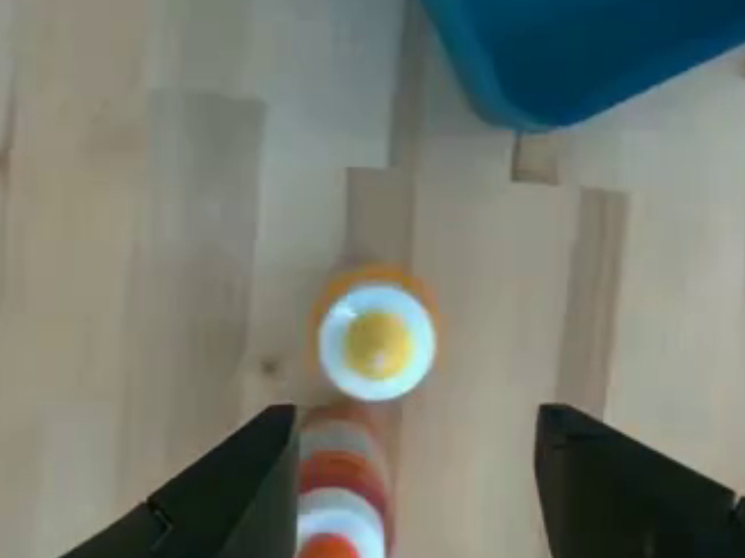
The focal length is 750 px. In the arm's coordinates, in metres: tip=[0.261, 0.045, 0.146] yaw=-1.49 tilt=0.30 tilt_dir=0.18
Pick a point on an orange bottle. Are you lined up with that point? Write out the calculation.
Orange bottle: at (339, 511)
Spot straight below the gripper: (417, 387)
Gap right in the picture ≈ -0.017 m
Gap up in the picture ≈ -0.030 m
Picture right, in the arm's axes = (cos(yaw), sin(yaw)) = (cos(-1.49), sin(-1.49)) = (0.081, -0.997)
Picture up, in the arm's axes = (-sin(yaw), cos(yaw)) = (0.997, 0.081)
Move = gap right × picture right + gap up × picture up = -0.017 × (0.081, -0.997) + (-0.030) × (0.997, 0.081) = (-0.031, 0.015) m
Target = tip + move = (0.261, 0.045) + (-0.031, 0.015) = (0.230, 0.060) m
Length of the move = √((-0.031)² + 0.015²) = 0.034 m
Lined up (within 0.02 m)? 0.034 ≥ 0.02, so no
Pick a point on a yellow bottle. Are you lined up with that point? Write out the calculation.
Yellow bottle: at (378, 339)
Spot straight below the gripper: (417, 387)
Gap right in the picture ≈ -0.009 m
Gap up in the picture ≈ 0.012 m
Picture right, in the arm's axes = (cos(yaw), sin(yaw)) = (cos(-1.49), sin(-1.49)) = (0.081, -0.997)
Picture up, in the arm's axes = (-sin(yaw), cos(yaw)) = (0.997, 0.081)
Move = gap right × picture right + gap up × picture up = -0.009 × (0.081, -0.997) + 0.012 × (0.997, 0.081) = (0.011, 0.010) m
Target = tip + move = (0.261, 0.045) + (0.011, 0.010) = (0.272, 0.055) m
Length of the move = √(0.011² + 0.010²) = 0.015 m
Lined up (within 0.02 m)? 0.015 < 0.02, so yes
